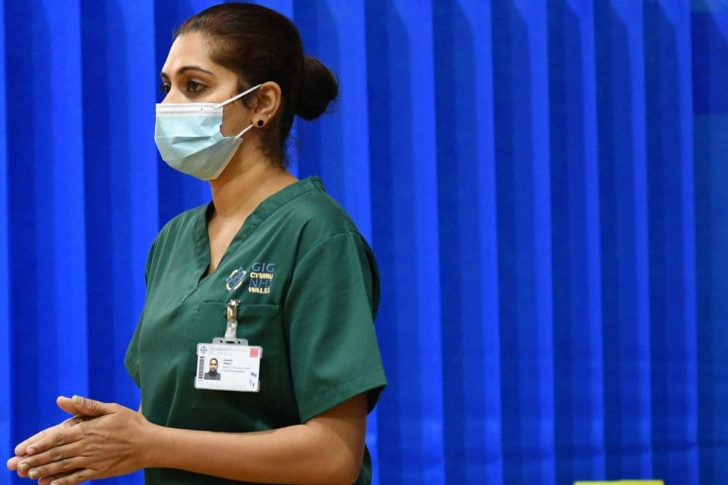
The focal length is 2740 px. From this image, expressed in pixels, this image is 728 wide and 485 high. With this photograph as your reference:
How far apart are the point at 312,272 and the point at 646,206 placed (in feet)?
11.0

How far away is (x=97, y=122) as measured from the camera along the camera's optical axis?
5.55 meters

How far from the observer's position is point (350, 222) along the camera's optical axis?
10.2 ft

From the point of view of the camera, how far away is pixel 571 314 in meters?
6.21

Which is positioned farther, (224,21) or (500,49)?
(500,49)

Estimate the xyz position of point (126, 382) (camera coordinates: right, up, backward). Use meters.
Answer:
(-0.48, -0.28, -5.51)

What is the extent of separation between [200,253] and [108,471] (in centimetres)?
47

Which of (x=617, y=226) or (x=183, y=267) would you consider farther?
(x=617, y=226)

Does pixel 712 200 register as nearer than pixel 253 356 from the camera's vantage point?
No

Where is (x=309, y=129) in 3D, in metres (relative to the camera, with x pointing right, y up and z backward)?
(-0.12, 0.24, -5.84)

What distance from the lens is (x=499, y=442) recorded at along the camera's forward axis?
5.96m

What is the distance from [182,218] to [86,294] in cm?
205

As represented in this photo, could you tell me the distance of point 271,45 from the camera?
3.31 m

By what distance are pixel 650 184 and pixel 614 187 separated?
0.39 ft

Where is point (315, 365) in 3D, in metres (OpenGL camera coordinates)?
(-0.05, -0.13, -2.96)

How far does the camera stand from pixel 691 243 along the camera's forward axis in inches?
251

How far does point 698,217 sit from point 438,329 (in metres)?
0.90

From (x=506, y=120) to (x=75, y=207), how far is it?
115 centimetres

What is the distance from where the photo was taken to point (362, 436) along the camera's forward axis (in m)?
3.02

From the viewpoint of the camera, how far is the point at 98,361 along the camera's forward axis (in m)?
5.49

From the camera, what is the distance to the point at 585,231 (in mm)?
6231
